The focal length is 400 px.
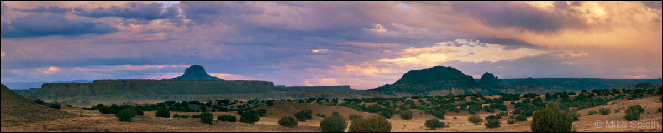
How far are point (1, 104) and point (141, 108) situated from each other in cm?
2959

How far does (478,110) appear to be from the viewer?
192ft

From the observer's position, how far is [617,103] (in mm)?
42594

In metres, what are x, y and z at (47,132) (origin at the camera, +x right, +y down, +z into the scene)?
(-15.73, 3.66, 22.27)

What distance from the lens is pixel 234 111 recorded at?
5641cm

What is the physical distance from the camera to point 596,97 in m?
63.2

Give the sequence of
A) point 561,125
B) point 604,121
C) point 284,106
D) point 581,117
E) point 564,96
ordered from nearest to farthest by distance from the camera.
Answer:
point 561,125 < point 604,121 < point 581,117 < point 284,106 < point 564,96

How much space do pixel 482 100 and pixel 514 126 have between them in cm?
4483

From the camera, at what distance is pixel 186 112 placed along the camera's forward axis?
54156 millimetres

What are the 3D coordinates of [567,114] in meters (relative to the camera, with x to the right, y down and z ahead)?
(13.94, 2.83, 23.75)

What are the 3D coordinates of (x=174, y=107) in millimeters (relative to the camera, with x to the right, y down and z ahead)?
(-24621, 6447, 62906)

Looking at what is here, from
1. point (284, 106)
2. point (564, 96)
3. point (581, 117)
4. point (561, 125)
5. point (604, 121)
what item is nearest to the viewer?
point (561, 125)

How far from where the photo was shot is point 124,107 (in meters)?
46.5

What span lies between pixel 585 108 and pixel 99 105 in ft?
199

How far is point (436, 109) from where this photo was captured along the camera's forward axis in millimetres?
57625

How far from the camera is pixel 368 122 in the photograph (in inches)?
987

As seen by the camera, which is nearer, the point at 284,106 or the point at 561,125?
the point at 561,125

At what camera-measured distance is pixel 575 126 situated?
2748cm

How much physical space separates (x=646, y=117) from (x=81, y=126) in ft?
127

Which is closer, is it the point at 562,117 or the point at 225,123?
the point at 562,117

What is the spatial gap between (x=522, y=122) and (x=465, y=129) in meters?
9.02

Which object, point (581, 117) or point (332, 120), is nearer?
point (332, 120)

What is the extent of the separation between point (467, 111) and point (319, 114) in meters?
25.9
